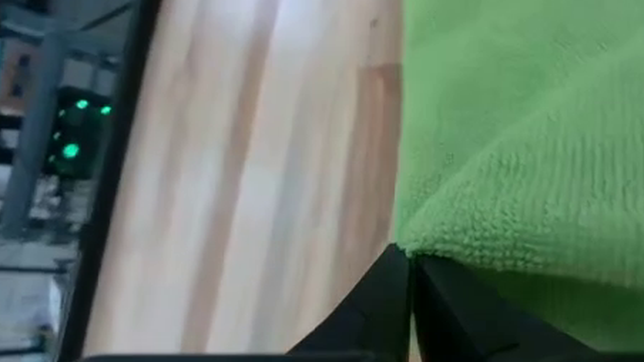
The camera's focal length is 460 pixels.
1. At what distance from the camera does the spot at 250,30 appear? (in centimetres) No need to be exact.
34
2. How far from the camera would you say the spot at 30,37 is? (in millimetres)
2725
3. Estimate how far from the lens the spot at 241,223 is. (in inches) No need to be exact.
12
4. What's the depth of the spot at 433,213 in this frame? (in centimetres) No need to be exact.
10
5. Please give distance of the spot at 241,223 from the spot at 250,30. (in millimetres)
140
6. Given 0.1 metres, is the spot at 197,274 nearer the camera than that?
Nope
